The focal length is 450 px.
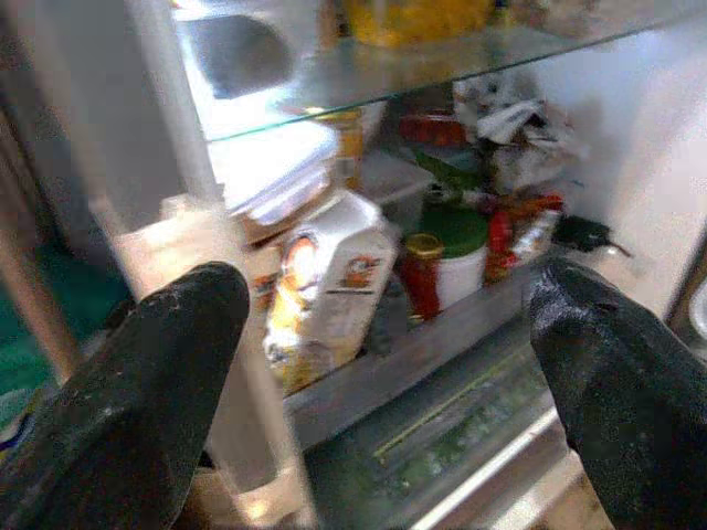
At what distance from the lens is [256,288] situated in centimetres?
44.2

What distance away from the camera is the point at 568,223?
570 millimetres

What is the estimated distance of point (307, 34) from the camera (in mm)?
431

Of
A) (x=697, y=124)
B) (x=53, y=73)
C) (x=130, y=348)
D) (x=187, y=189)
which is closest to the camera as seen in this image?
(x=130, y=348)

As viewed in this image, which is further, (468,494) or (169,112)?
(468,494)

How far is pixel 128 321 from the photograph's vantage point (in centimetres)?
7.2

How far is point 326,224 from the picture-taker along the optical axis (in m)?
0.390

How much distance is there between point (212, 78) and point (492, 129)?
340 millimetres

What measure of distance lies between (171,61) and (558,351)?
12.4cm

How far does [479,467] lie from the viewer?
47.4 cm

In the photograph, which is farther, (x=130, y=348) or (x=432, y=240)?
(x=432, y=240)

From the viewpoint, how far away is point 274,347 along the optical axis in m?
0.433

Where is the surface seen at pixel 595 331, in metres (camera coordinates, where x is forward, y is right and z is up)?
(0.073, 0.040, -0.011)

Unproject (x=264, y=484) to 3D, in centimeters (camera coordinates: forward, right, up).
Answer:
(22.8, -4.5, -11.1)

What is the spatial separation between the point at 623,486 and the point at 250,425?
6.67 inches

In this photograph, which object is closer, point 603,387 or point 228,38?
point 603,387

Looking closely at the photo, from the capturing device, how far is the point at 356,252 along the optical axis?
385mm

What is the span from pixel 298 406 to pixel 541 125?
1.345 feet

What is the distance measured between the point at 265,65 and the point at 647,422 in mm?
322

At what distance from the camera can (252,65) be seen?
31.1 centimetres

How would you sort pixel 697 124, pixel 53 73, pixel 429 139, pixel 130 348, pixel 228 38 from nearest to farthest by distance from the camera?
pixel 130 348
pixel 53 73
pixel 228 38
pixel 697 124
pixel 429 139

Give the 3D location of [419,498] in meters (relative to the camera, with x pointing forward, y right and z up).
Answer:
(0.454, 0.067, -0.237)
